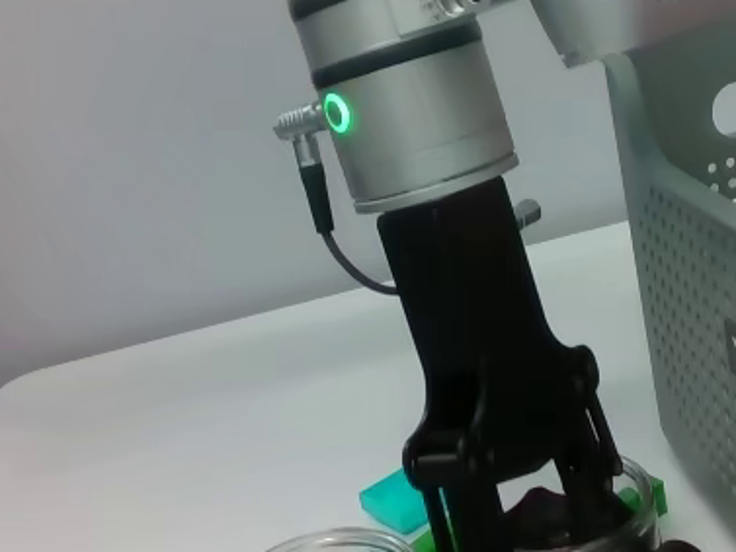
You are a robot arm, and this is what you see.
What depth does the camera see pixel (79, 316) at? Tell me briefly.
It's 849 mm away.
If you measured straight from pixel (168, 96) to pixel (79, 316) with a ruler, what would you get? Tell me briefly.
169 mm
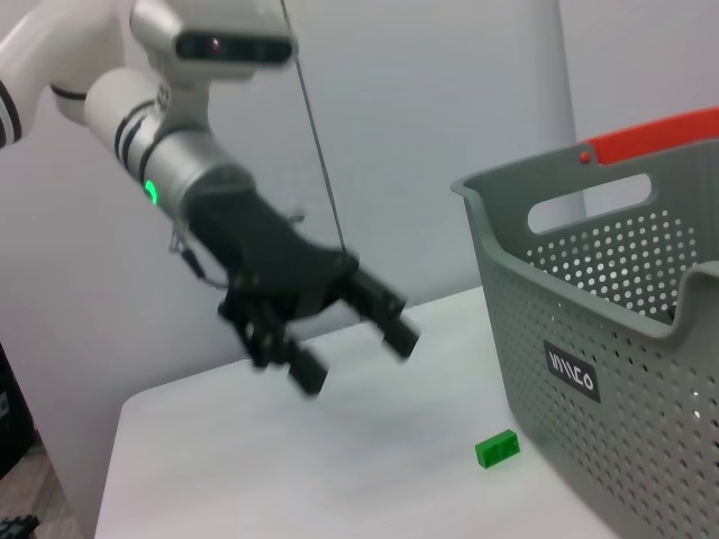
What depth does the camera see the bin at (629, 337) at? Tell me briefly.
It's 322 mm away.
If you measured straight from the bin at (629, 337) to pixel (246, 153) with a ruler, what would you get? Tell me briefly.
556 mm
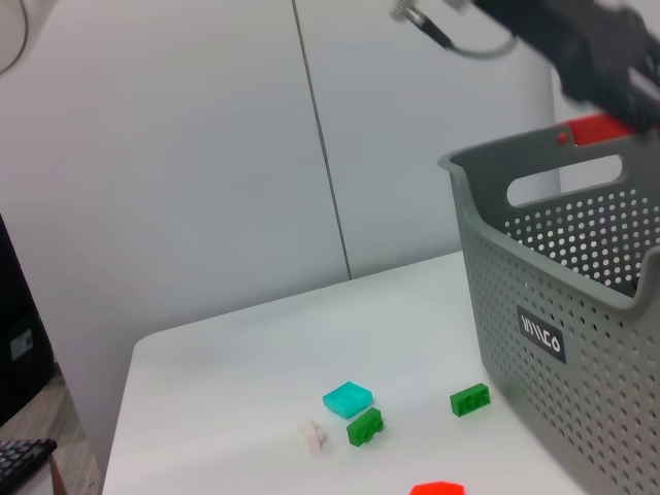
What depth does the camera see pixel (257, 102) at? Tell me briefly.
It's 785 mm away.
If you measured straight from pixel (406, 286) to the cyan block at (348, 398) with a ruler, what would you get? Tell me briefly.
263 mm
